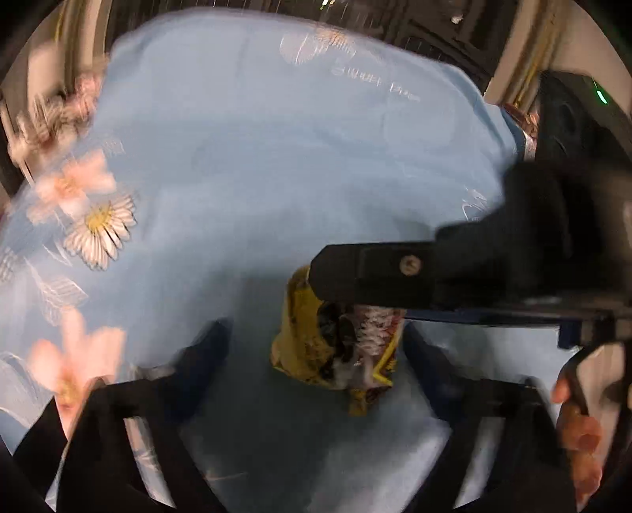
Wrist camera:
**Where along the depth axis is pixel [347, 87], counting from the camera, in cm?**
Roughly 31.7 centimeters

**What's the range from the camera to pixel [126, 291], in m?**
Roughly 0.111 meters

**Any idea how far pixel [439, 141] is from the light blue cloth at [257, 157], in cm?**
Roughly 35.2 centimeters

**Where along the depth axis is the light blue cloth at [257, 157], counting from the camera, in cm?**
Roughly 23.5 centimeters

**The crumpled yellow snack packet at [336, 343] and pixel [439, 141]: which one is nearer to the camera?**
The crumpled yellow snack packet at [336, 343]

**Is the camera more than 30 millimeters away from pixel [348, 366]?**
Yes

